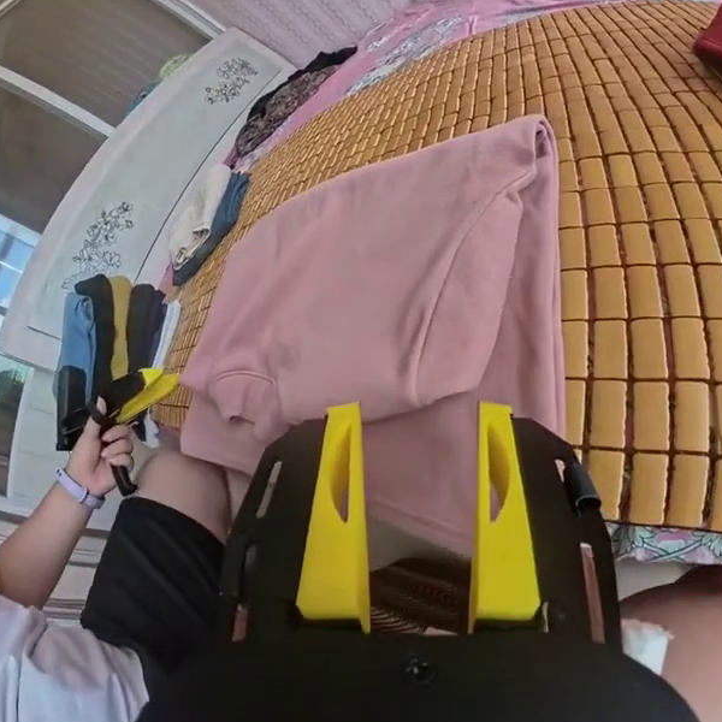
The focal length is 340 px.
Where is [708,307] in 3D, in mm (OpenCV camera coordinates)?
(195, -40, 127)

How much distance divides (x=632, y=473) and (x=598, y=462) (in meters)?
0.020

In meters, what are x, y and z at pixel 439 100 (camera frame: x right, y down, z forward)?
(0.097, -0.391, 0.418)

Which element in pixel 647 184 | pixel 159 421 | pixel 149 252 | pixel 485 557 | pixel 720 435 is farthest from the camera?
pixel 149 252

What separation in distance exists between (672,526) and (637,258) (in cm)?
16.6

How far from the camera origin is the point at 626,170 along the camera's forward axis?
0.625 feet

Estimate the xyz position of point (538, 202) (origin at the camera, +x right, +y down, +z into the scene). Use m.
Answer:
(0.128, -0.124, 0.219)

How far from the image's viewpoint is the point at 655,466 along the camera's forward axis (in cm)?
12.4

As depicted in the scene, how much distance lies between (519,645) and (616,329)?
0.190 m

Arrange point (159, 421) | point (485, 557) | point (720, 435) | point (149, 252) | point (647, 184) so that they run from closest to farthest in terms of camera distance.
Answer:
point (485, 557) → point (720, 435) → point (647, 184) → point (159, 421) → point (149, 252)

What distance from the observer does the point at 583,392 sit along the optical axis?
0.164 metres

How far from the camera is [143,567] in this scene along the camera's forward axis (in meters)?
0.298

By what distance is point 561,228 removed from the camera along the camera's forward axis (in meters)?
0.211

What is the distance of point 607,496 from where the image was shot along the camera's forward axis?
13.7 cm

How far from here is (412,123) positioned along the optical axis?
436mm

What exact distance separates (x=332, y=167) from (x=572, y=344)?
1.687 ft

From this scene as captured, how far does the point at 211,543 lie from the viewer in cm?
37.4

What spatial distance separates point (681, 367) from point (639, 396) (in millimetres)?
31

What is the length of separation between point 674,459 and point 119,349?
89.0 centimetres

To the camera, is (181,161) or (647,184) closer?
(647,184)

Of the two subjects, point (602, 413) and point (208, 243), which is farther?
point (208, 243)

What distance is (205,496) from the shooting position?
44.6 centimetres

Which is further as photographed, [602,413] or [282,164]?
[282,164]
